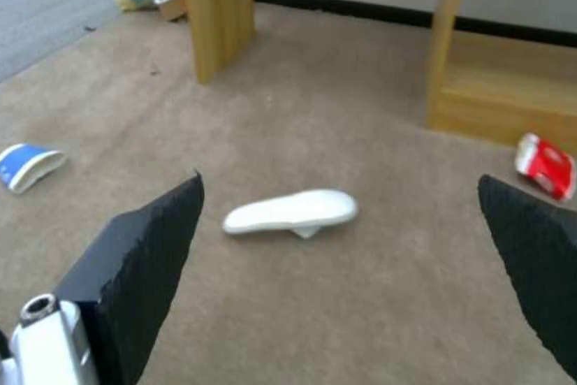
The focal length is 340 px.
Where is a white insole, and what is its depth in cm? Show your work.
Pixel: (290, 212)
Edge pixels: (225, 232), (357, 203)
Span in pixels = √((357 − 225)² + (232 − 203)²) = 135 px
True span ≈ 25.7 cm
Distance from the camera = focal length × true span / span in pixels = 340 × 25.7 / 135 = 64.7 cm
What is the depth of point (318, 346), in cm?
51.8
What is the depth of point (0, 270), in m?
0.587
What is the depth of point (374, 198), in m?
0.733
